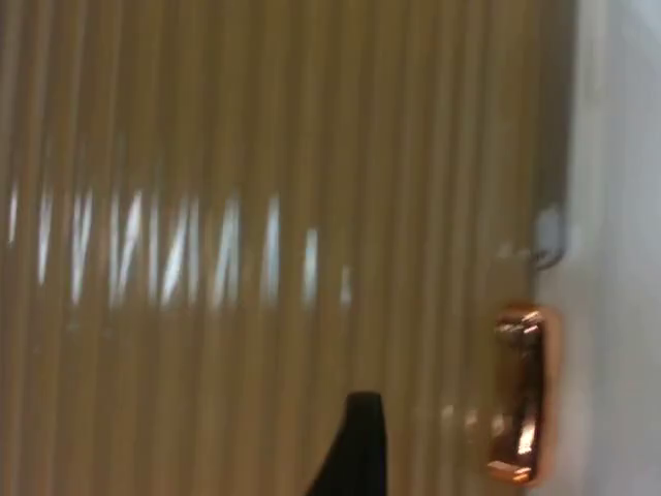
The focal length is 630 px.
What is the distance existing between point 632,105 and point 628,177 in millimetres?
28

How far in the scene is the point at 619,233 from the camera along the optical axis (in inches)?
8.31

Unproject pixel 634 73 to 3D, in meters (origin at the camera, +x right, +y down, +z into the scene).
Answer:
(0.108, -0.067, 0.231)

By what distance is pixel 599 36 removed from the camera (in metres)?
0.209

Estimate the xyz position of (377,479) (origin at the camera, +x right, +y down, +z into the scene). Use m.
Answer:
(0.006, 0.031, 0.088)

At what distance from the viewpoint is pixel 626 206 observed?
217 millimetres

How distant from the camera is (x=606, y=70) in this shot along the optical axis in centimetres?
21.1

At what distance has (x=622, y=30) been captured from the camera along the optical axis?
0.224 metres

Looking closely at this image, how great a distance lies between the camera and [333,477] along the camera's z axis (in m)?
0.088

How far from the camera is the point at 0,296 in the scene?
0.174 m

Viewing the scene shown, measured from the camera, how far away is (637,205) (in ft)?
0.729
